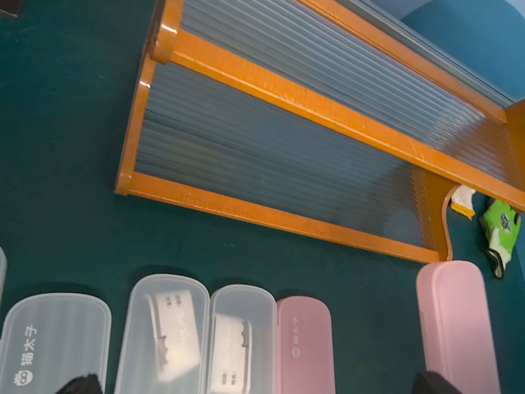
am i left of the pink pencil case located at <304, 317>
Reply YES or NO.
YES.
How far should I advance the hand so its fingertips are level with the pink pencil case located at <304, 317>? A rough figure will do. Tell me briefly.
20 cm forward.
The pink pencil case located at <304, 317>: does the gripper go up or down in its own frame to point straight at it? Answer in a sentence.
Move the gripper down.
